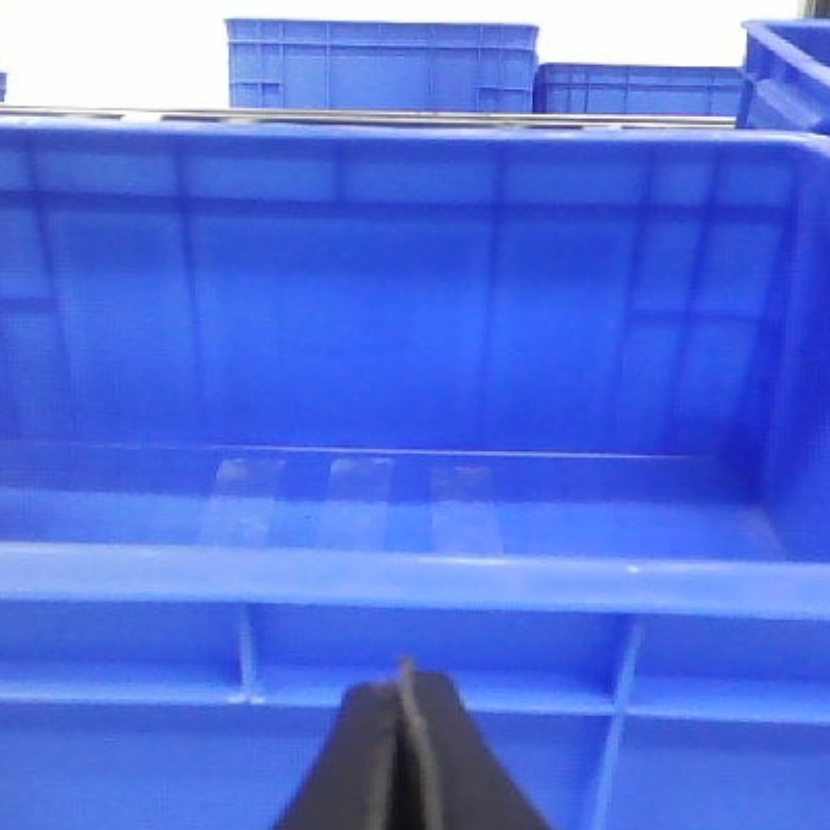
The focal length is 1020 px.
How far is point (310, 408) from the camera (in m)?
0.504
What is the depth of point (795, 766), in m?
0.199
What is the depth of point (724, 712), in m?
0.186
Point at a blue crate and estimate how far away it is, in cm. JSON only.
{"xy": [288, 63], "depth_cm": 141.5}
